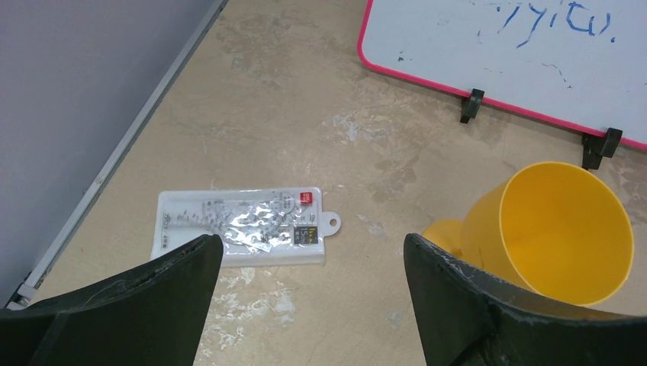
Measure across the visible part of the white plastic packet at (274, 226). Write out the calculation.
True size ≈ 19.3 cm
Endpoints: (155, 230), (340, 224)
Apparent size = √((340 − 155)² + (230 − 224)²) = 185 px
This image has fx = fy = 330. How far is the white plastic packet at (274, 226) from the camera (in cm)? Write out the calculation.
Depth = focal length × true size / apparent size = 330 × 19.3 / 185 = 34.4 cm
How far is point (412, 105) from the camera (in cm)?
39.8
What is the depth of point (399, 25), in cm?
35.7
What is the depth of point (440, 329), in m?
0.102
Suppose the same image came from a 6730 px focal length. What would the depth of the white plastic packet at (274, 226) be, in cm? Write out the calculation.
Depth = focal length × true size / apparent size = 6730 × 19.3 / 185 = 702.1 cm
